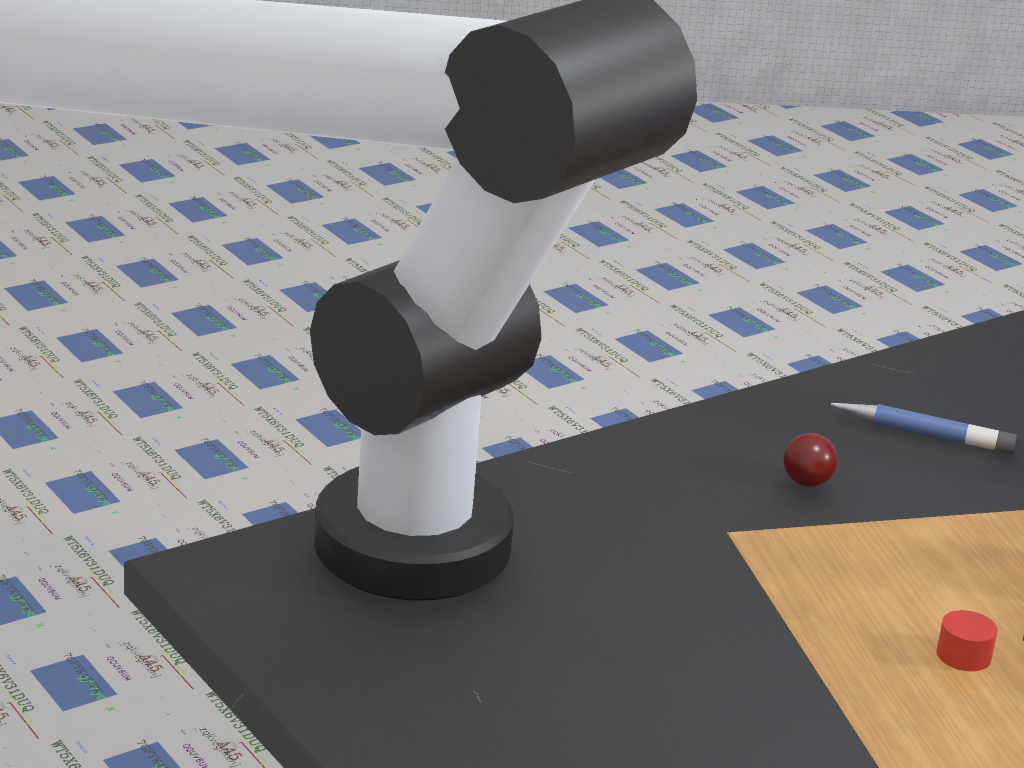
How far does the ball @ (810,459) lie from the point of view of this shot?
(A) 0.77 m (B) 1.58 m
B
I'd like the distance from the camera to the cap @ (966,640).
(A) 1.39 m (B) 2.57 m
A
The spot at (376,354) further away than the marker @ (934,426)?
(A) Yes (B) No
B
